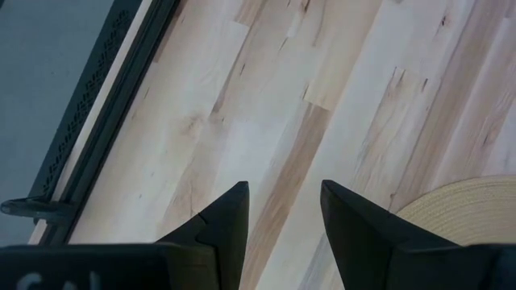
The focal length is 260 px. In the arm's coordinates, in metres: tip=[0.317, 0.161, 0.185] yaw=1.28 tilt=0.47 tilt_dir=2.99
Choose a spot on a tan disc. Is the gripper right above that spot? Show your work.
Tan disc: at (464, 212)
Where the gripper would land: (281, 183)
Gap right in the image ≈ 0.201 m
Gap up in the image ≈ -0.032 m
Image right, in the arm's axes = (cos(yaw), sin(yaw)) = (cos(1.28), sin(1.28)) = (0.287, 0.958)
Image up, in the arm's axes = (-sin(yaw), cos(yaw)) = (-0.958, 0.287)
Move = gap right × image right + gap up × image up = 0.201 × (0.287, 0.958) + (-0.032) × (-0.958, 0.287) = (0.088, 0.183) m
Target = tip + move = (0.317, 0.161) + (0.088, 0.183) = (0.405, 0.344) m
Length of the move = √(0.088² + 0.183²) = 0.203 m
Lined up (within 0.02 m)? 0.203 ≥ 0.02, so no
